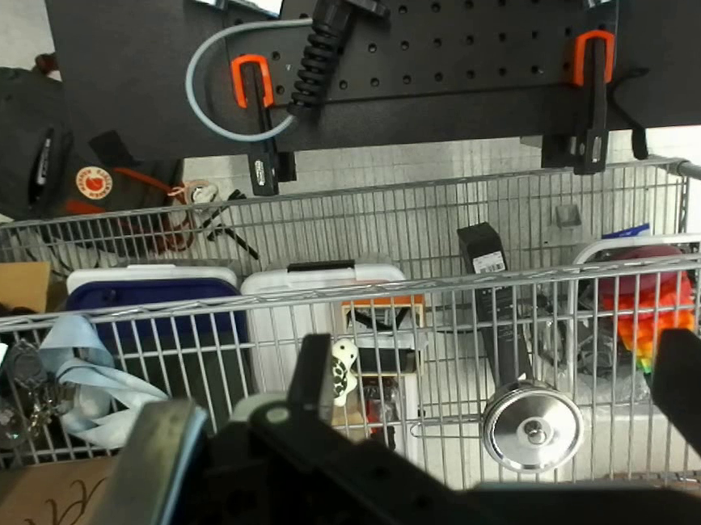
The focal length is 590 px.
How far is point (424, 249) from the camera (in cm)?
130.2
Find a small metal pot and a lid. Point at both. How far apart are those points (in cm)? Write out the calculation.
Small metal pot: at (513, 390), depth: about 60.5 cm
Lid: at (534, 432), depth: about 61.4 cm
Gap in the image plane: about 5.1 cm
Depth gap = 61.4 - 60.5 = 0.9 cm
Distance = sqrt(gap in the image plane^2 + depth gap^2) = sqrt(5.1^2 + 0.9^2) = 5.2 cm
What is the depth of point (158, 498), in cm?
9.0
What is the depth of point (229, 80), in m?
0.49
